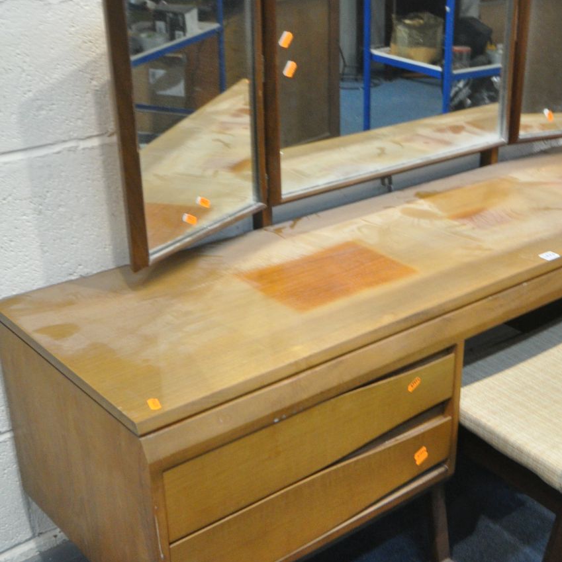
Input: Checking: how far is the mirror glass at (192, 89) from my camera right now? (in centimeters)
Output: 207 centimeters
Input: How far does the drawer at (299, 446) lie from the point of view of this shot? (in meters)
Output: 1.95 meters
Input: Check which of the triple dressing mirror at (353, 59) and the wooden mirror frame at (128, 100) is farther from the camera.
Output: The triple dressing mirror
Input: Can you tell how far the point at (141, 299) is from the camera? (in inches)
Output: 82 inches
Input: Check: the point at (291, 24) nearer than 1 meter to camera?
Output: No
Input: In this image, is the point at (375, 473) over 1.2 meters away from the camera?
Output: Yes
